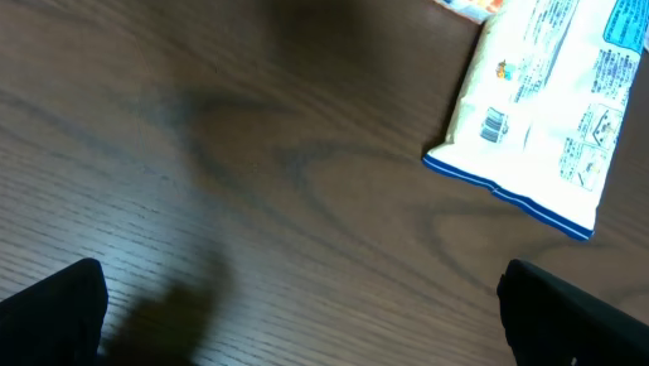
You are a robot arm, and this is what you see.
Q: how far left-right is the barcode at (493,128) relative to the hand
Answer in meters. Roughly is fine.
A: 0.14 to the right
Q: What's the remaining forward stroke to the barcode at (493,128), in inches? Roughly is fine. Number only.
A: 8
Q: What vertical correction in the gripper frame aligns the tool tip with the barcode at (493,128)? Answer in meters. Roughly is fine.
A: 0.05 down
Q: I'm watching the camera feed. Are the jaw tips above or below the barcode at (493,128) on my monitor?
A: below
